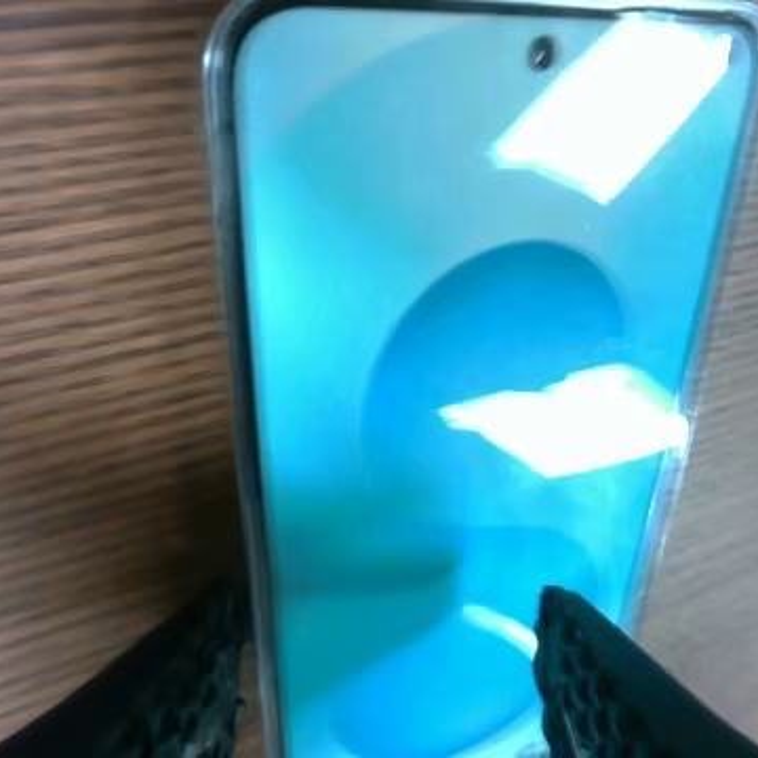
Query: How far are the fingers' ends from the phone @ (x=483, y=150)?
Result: 0.06 m
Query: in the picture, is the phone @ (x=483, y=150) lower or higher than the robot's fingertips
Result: higher
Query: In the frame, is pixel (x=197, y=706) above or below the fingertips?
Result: below
